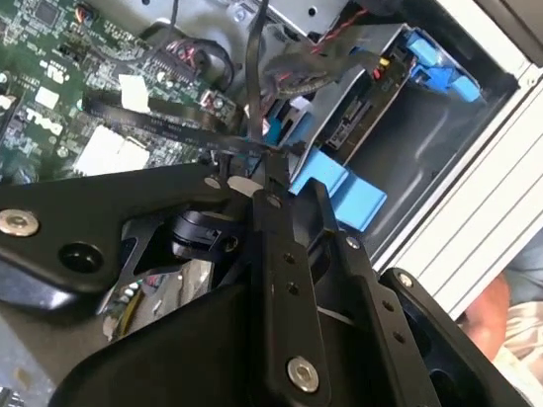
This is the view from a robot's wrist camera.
(1) So how far away from us is the green board at (49, 57) in this picture in millimeters? Tell me briefly. Write NOT_FOUND for anything that's not in the picture.
Solution: I'd say 279 mm.
(2) Less than 150 mm from the camera: is that where pixel (122, 136) is?
Solution: no
(3) i need the depth for pixel (214, 89)
[millimeters] Tell me briefly.
Solution: About 308 mm.
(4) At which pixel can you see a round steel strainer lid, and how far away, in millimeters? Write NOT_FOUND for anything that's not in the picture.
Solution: NOT_FOUND
